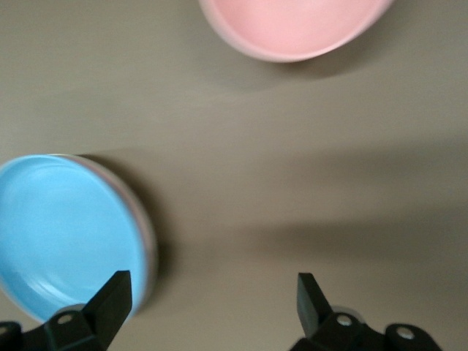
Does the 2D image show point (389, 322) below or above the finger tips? below
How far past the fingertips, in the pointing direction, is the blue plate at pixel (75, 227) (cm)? 14.8
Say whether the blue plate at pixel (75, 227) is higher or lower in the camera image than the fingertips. higher
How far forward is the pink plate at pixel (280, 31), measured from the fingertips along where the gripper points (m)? 0.086
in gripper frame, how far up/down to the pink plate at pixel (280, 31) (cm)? up 17.0
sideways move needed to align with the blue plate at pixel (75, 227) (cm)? left 16.5
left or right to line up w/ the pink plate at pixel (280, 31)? right
